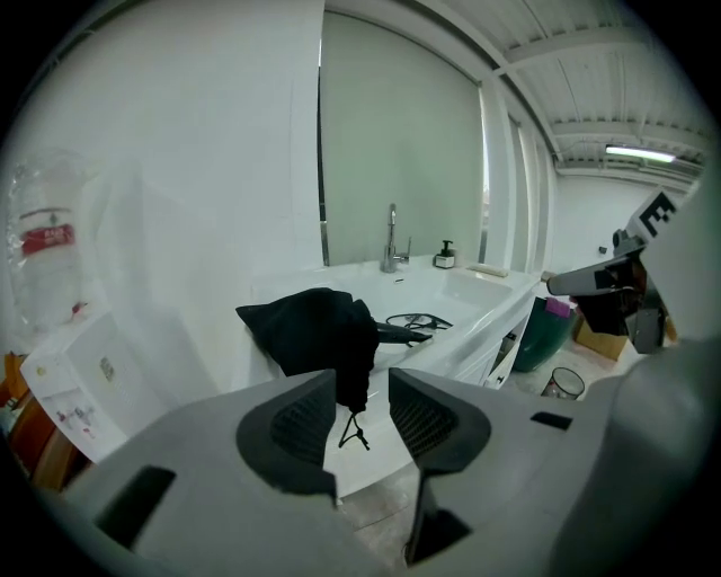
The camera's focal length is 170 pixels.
Point x=479, y=225 and point x=496, y=268: which of them is farther from the lens? point x=479, y=225
Point x=501, y=207 and point x=500, y=295: which of them is farther from the lens? point x=501, y=207
Point x=302, y=157 and point x=515, y=333: which of them is farther from the lens? point x=515, y=333
What's the camera depth reading for point x=492, y=361? Round it. Spell it out. seventeen inches
Length of the straight line joining point x=500, y=295 and point x=496, y=268? Round it. Spell it out. ten inches
How far is point x=515, y=333 from point x=302, y=157? Round it. Spell it out. forty-four inches
what's the real distance point x=479, y=225 to point x=501, y=207
Round it. Spell it out. thirteen inches
